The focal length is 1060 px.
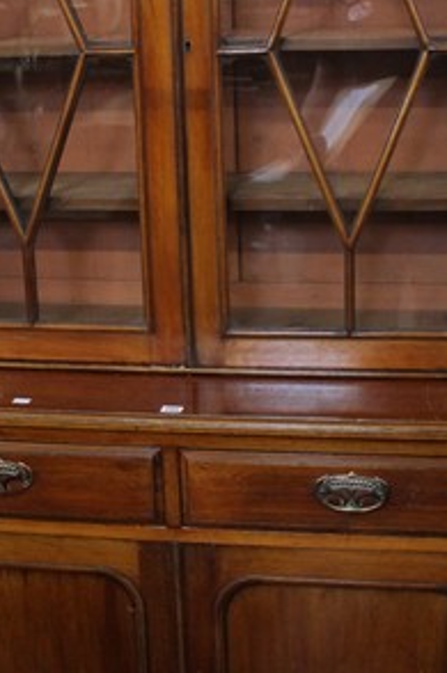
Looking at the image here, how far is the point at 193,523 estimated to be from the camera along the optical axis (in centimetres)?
166

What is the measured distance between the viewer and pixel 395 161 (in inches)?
64.8

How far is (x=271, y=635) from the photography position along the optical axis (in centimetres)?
171

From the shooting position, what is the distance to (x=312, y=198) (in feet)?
5.51

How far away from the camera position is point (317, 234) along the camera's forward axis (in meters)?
1.70

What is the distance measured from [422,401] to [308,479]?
21cm

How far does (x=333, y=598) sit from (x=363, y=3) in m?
0.92

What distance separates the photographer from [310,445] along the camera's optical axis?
1.60 metres

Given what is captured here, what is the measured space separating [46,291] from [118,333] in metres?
0.15

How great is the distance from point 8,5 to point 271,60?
0.43 meters

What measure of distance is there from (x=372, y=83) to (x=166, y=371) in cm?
57

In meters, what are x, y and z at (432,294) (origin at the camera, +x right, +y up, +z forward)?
(0.33, 0.07, 1.69)

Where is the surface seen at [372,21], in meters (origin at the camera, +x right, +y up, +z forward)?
(0.23, 0.49, 1.61)

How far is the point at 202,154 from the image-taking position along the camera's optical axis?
162cm

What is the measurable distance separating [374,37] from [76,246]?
59 cm

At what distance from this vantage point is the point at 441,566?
1635 millimetres

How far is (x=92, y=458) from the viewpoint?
165 cm

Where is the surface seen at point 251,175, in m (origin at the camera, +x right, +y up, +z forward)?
(0.04, 0.26, 1.68)
